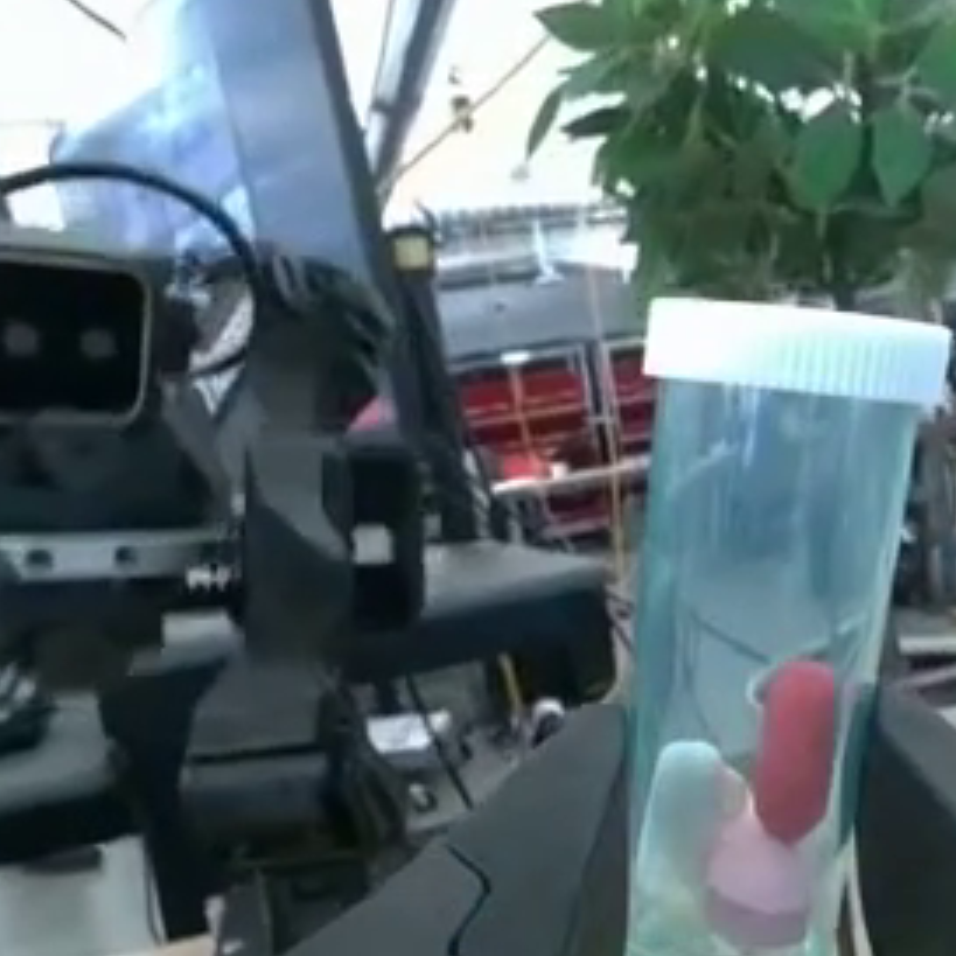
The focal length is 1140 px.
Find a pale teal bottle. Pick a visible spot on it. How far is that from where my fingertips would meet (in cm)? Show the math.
Where the fingertips would meet: pixel (735, 744), depth ≈ 10.9 cm
Pale teal bottle: pixel (768, 691), depth ≈ 9.9 cm
Forward = object depth − fingertip depth = 9.9 − 10.9 = -1.0 cm
Right of the fingertips ≈ 0.2 cm
Down from the fingertips ≈ -0.6 cm
Total distance = √(forward² + right² + down²) = √((-1.0)² + 0.2² + (-0.6)²) = 1.2 cm
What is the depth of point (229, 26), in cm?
86.6
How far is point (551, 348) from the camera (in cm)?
467.7
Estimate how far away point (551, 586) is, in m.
1.01
